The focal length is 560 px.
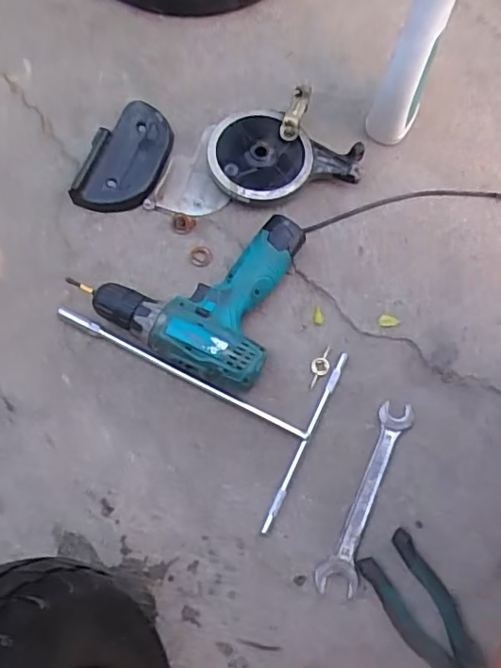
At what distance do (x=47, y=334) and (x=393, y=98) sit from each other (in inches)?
18.38

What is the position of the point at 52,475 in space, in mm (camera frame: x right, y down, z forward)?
(-189, 134, 564)

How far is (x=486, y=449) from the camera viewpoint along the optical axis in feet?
1.88

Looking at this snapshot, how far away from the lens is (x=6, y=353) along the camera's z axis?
1.964ft

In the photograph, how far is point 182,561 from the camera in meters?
0.54

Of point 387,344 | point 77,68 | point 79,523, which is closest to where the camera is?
point 79,523

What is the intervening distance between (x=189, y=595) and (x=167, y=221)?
38.4 cm

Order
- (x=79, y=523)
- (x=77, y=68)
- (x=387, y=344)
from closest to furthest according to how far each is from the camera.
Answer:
(x=79, y=523) < (x=387, y=344) < (x=77, y=68)

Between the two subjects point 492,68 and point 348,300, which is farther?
point 492,68

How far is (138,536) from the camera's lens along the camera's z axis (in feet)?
1.80

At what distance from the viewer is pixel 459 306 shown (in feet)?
2.03

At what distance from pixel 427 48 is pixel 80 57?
0.43 meters

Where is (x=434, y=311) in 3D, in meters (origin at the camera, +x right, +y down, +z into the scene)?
(0.208, -0.026, 0.617)

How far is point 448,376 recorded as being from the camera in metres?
0.60

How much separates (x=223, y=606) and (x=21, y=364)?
309 millimetres

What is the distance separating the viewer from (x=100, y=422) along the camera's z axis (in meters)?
0.58

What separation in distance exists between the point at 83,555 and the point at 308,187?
0.44m

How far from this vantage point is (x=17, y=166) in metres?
0.65

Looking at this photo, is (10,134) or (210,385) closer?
(210,385)

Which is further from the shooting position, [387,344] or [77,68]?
[77,68]

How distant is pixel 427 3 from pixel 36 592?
554mm

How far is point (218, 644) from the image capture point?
52.5 cm

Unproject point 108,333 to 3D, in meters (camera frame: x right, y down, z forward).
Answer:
(-0.148, -0.003, 0.596)
